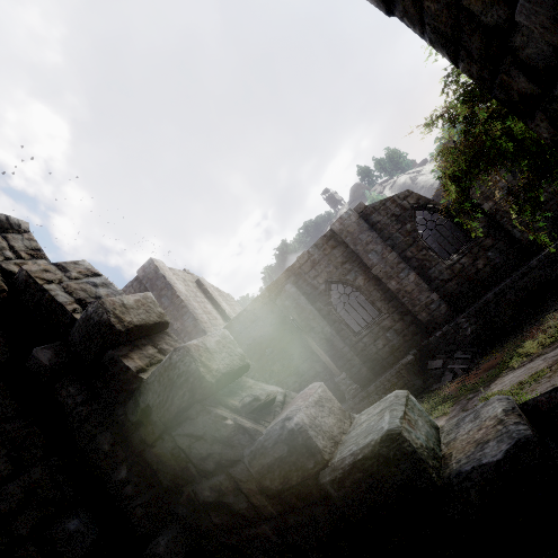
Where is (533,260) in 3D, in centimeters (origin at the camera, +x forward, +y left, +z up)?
(1508, -996, 65)

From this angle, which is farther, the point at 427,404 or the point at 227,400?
the point at 427,404

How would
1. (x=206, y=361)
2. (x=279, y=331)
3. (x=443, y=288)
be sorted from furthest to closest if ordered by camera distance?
(x=279, y=331)
(x=443, y=288)
(x=206, y=361)

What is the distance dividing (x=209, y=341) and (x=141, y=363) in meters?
0.69

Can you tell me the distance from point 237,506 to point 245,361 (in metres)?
1.22

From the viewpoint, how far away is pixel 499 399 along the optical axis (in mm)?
2614

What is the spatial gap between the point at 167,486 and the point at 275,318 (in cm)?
1592

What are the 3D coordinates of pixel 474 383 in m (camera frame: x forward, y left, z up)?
(12.09, -6.35, -3.47)

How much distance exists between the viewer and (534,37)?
75.7 inches

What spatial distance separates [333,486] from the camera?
2.37m

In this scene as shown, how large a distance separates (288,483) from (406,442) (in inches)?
36.5

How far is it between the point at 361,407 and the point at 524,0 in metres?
15.8

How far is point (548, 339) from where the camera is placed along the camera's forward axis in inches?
442

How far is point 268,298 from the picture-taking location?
19220 millimetres

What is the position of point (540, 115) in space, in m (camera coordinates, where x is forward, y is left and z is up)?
(2.50, -1.65, 1.02)

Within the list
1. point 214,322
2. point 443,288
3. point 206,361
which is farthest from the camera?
point 214,322

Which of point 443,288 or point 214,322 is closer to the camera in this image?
point 443,288

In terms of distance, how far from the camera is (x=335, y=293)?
1285 inches

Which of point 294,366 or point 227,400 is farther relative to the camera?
point 294,366

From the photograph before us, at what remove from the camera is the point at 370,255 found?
59.0 feet

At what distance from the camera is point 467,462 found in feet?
7.12

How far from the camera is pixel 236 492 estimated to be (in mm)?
2754

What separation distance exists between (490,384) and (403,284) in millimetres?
7034
